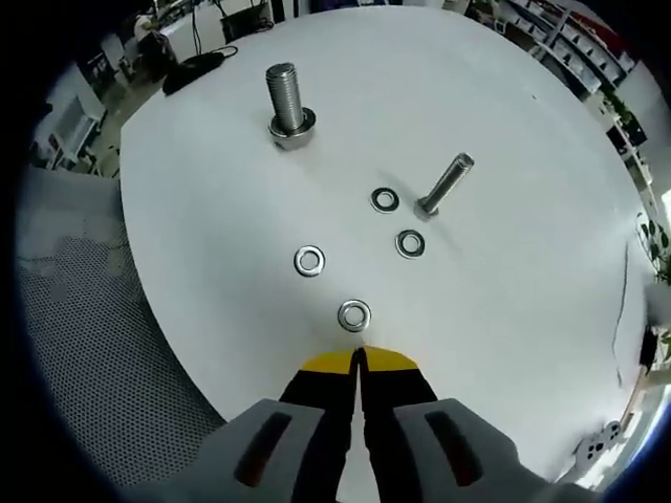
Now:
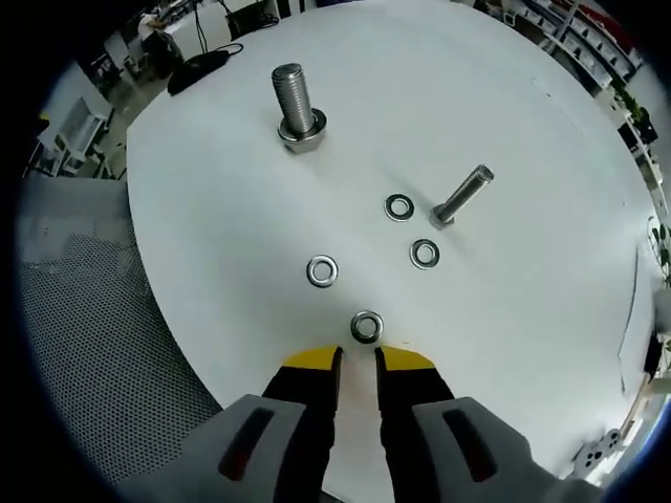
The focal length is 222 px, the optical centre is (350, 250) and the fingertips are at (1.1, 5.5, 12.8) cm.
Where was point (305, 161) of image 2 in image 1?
[294, 157]
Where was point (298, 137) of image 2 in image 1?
[288, 134]
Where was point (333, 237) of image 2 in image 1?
[321, 230]
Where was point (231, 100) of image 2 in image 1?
[225, 99]
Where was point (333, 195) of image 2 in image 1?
[321, 189]
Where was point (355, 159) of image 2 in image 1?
[343, 155]
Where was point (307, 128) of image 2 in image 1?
[297, 125]
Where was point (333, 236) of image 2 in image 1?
[321, 229]
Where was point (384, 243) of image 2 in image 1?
[369, 235]
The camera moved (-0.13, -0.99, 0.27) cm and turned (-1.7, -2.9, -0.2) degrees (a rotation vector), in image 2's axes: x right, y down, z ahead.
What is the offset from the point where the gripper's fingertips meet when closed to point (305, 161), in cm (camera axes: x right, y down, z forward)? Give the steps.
Same point in image 1: (294, 157)
Lens distortion: too large to triangulate
Depth ≈ 14.7 cm
Right of the camera ≈ -3.2 cm
Down from the camera ≈ -6.3 cm
Offset = (right, down, depth) - fingertips = (-3.2, -6.3, 14.7) - (1.1, 5.5, 12.8) = (-4.3, -11.8, 1.9) cm
Would the fingertips close on that exact spot? no
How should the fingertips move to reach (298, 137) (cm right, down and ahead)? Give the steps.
Same point in image 1: (288, 134)
Lens distortion: too large to triangulate
Depth ≈ 13.6 cm
Right of the camera ≈ -3.6 cm
Down from the camera ≈ -7.8 cm
Offset = (right, down, depth) - fingertips = (-3.6, -7.8, 13.6) - (1.1, 5.5, 12.8) = (-4.7, -13.3, 0.8) cm
Would the fingertips close on that exact spot? no
